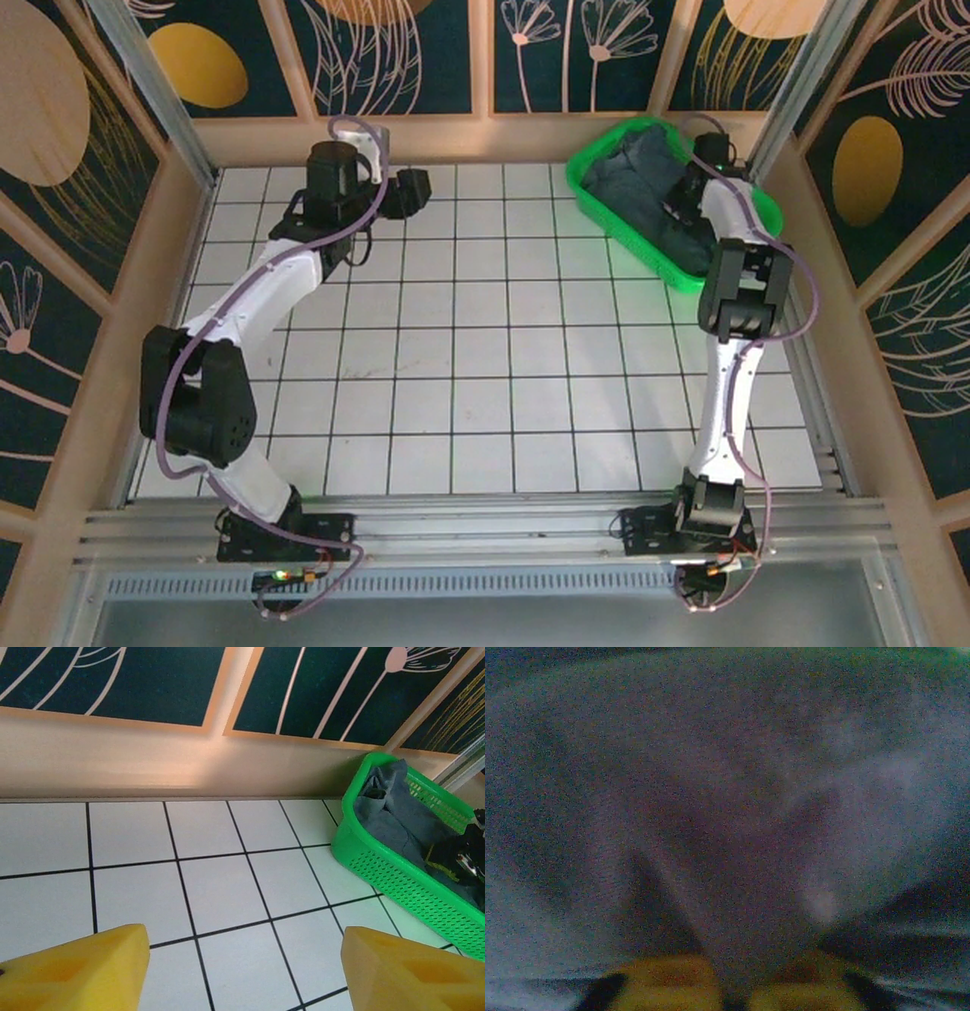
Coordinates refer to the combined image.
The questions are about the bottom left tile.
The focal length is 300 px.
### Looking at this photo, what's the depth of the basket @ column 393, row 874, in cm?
41.9cm

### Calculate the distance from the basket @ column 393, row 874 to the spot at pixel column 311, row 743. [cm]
23.1cm

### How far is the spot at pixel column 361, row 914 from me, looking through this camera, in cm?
43.6cm

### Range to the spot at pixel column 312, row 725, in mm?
440mm

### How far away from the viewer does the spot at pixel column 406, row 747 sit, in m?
0.567m

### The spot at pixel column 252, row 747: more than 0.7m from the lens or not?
no

